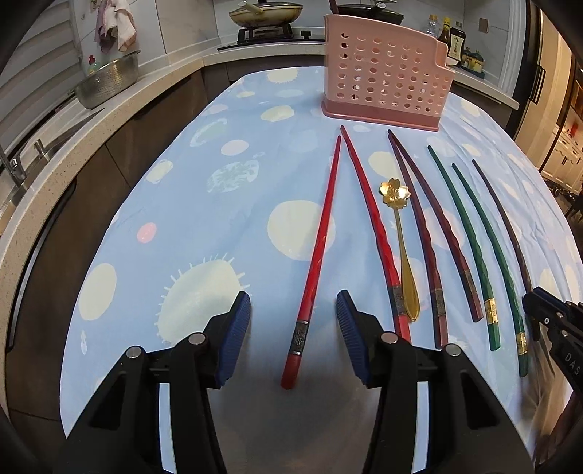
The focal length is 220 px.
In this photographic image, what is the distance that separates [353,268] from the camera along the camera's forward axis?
14.4 cm

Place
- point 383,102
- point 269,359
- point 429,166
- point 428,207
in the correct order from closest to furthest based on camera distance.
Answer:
point 269,359
point 428,207
point 429,166
point 383,102

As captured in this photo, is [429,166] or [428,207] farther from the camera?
[429,166]

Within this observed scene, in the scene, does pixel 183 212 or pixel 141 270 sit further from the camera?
pixel 183 212

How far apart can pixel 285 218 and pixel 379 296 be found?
3.44 inches

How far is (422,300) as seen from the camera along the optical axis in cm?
12.6

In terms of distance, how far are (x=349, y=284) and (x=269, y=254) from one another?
0.187 ft

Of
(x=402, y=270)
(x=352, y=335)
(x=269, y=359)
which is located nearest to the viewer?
(x=352, y=335)

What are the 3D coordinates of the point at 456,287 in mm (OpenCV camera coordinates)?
(120, 37, 128)

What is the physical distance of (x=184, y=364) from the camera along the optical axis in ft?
0.205

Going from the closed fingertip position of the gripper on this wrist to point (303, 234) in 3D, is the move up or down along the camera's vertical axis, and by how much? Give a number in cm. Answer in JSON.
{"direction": "up", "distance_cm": 3.7}

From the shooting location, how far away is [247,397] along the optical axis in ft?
0.324

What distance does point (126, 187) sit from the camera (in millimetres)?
380

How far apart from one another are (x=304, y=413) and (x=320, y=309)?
2.50 inches

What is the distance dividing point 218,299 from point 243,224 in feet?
0.197

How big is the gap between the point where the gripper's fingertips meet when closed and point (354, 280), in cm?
4.2

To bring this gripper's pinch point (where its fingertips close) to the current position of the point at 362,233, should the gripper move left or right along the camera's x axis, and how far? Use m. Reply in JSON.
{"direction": "right", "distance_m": 0.052}

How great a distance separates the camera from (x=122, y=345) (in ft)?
0.364

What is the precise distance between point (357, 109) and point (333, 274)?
0.774 feet

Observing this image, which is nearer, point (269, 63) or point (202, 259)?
point (202, 259)

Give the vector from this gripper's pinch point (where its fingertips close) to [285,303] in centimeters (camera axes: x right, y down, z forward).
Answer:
(-0.3, 0.6, 0.1)

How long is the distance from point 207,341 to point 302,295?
7.1 centimetres

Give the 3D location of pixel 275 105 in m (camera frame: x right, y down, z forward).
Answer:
(-0.024, -0.198, 0.298)

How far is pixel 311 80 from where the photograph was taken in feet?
1.189

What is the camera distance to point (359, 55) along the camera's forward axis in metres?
0.197

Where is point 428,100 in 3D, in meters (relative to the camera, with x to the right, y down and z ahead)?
(0.193, -0.193, 0.229)

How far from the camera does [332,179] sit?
0.191 m
